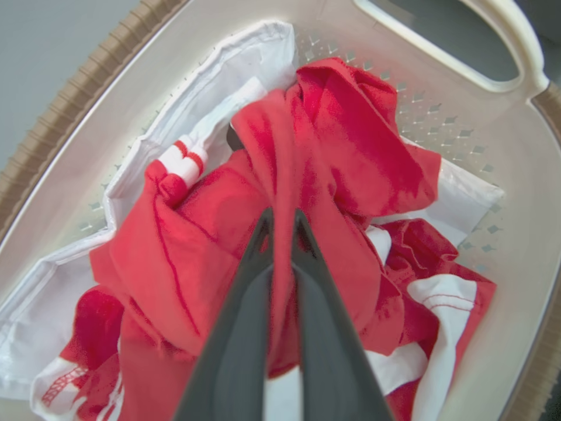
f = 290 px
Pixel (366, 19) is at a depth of 0.167 m.
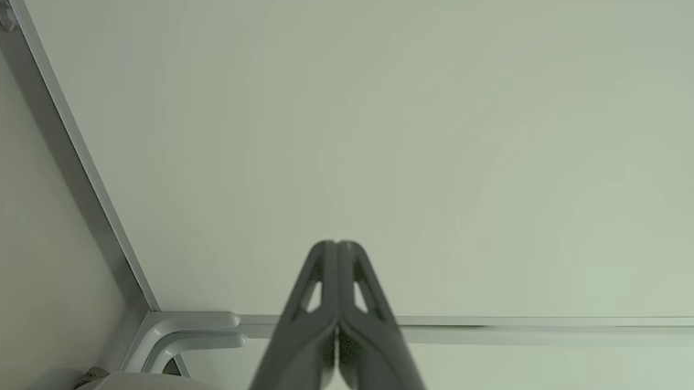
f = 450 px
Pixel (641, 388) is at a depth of 0.875 m.
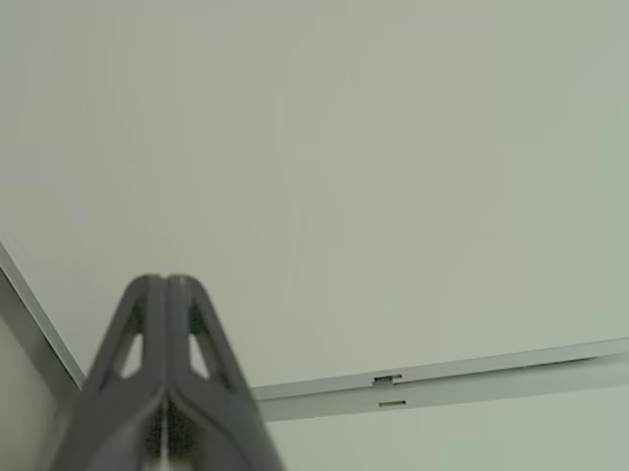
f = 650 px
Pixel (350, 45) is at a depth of 0.655 m.
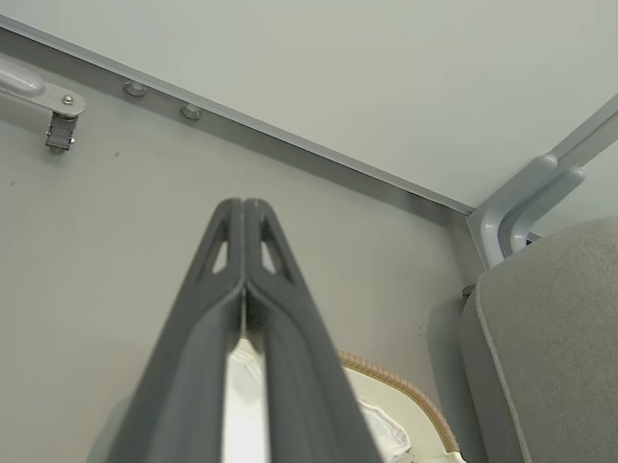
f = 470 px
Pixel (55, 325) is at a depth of 0.501 m.
